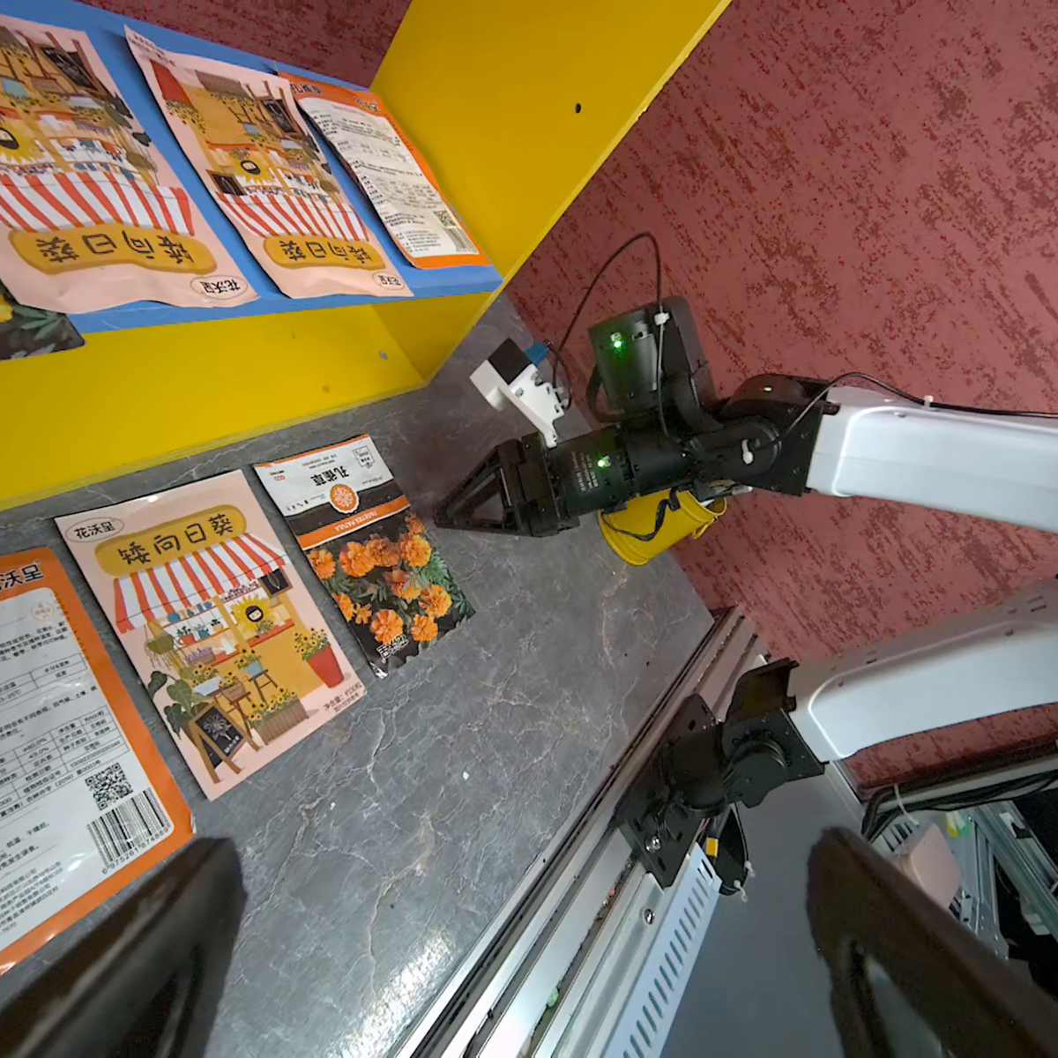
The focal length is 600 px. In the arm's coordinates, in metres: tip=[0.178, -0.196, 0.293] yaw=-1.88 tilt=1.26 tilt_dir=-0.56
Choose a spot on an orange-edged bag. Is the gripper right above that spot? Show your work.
Orange-edged bag: at (9, 799)
Going straight down, the gripper lands at: (127, 993)
Offset right in the image ≈ -0.075 m
Offset up in the image ≈ 0.063 m
Image right, in the arm's axes = (cos(yaw), sin(yaw)) = (cos(-1.88), sin(-1.88)) = (-0.304, -0.953)
Image up, in the arm's axes = (-sin(yaw), cos(yaw)) = (0.953, -0.304)
Move = offset right * image right + offset up * image up = -0.075 * (-0.304, -0.953) + 0.063 * (0.953, -0.304) = (0.083, 0.052) m
Target = tip + move = (0.178, -0.196) + (0.083, 0.052) = (0.261, -0.144) m
Distance to move = sqrt(0.083^2 + 0.052^2) = 0.098 m
Lined up (within 0.02 m)? 0.098 >= 0.02, so no
